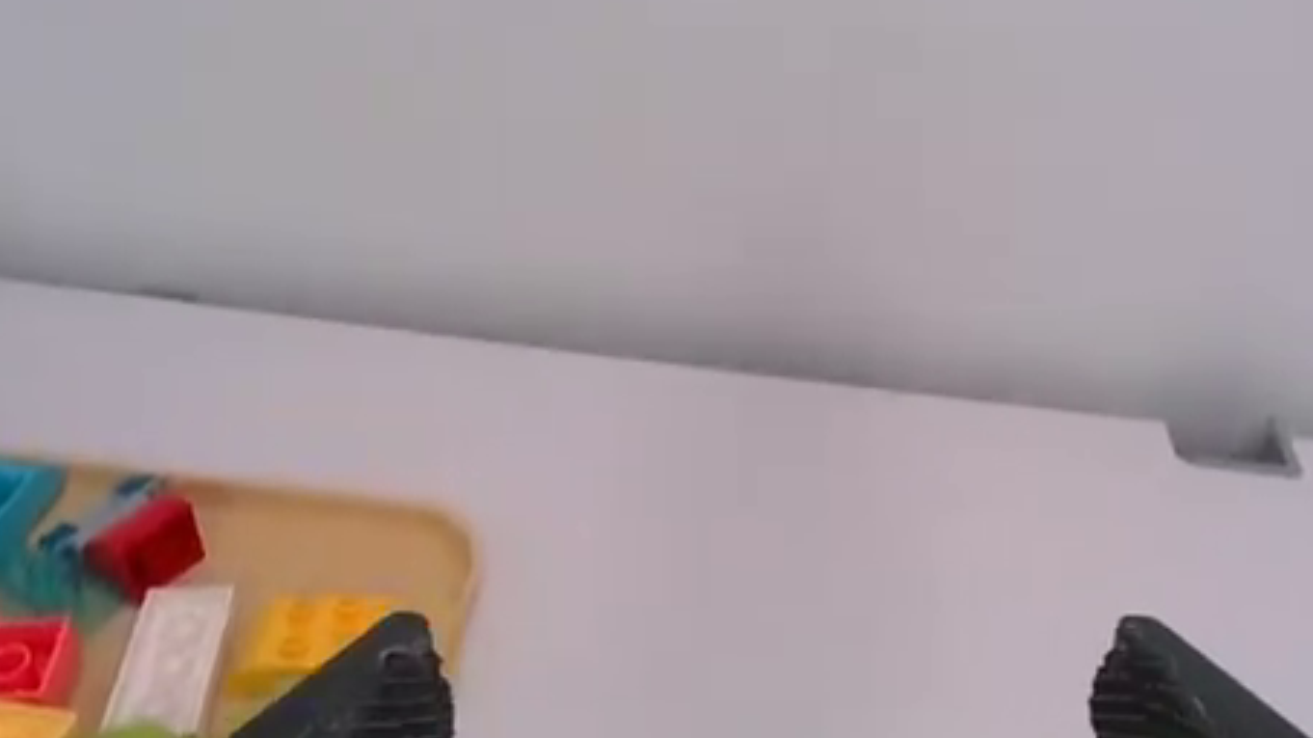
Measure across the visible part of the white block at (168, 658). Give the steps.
True size ≈ 3.4 cm
Endpoints: (127, 647), (214, 671)
Apparent size = √((214 − 127)² + (671 − 647)²) = 90 px
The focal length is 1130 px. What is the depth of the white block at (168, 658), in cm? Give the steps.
Depth = focal length × true size / apparent size = 1130 × 3.4 / 90 = 42.7 cm
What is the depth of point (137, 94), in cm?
55.3
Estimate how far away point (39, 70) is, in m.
0.548
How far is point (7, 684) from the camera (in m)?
0.388
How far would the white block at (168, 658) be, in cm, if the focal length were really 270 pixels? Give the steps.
Depth = focal length × true size / apparent size = 270 × 3.4 / 90 = 10.2 cm
